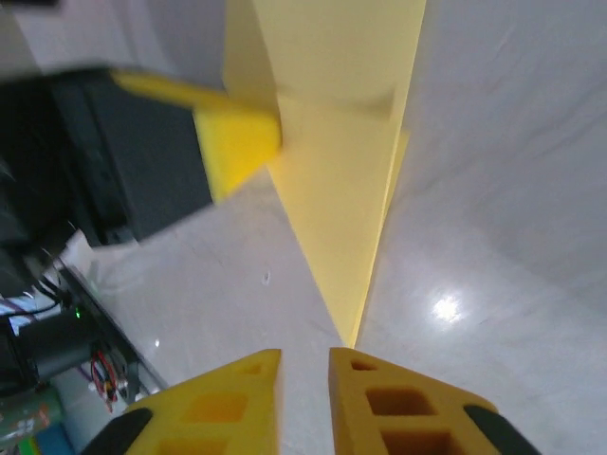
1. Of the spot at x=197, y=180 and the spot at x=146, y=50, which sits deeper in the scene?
the spot at x=146, y=50
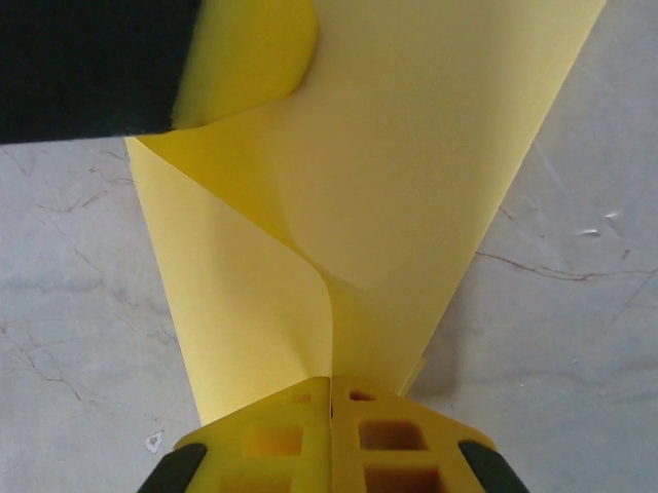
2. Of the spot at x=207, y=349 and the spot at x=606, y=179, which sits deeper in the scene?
the spot at x=207, y=349
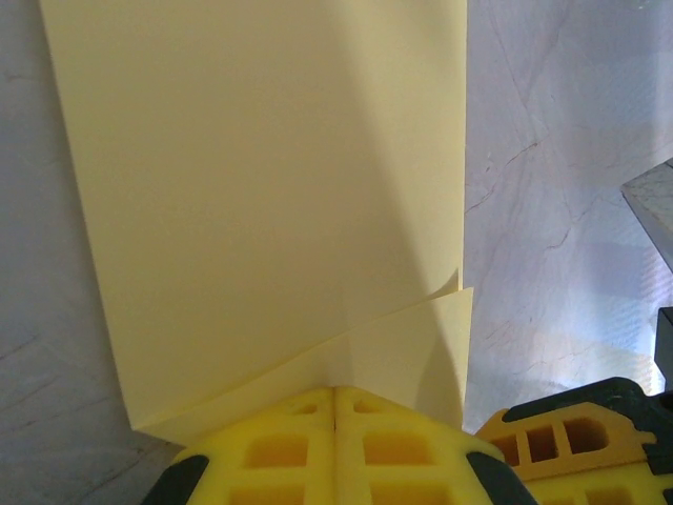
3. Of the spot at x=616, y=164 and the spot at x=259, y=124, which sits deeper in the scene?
the spot at x=616, y=164
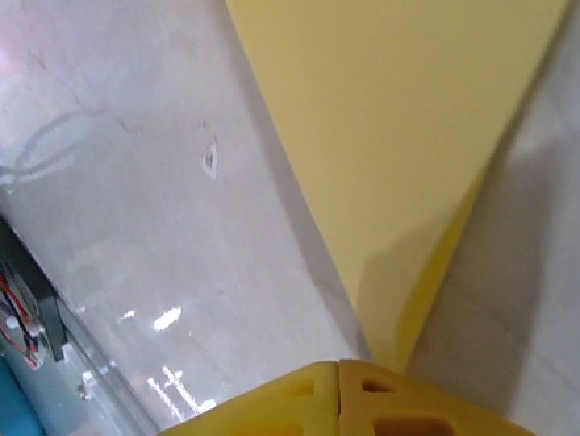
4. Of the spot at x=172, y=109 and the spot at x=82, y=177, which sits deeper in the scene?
the spot at x=82, y=177
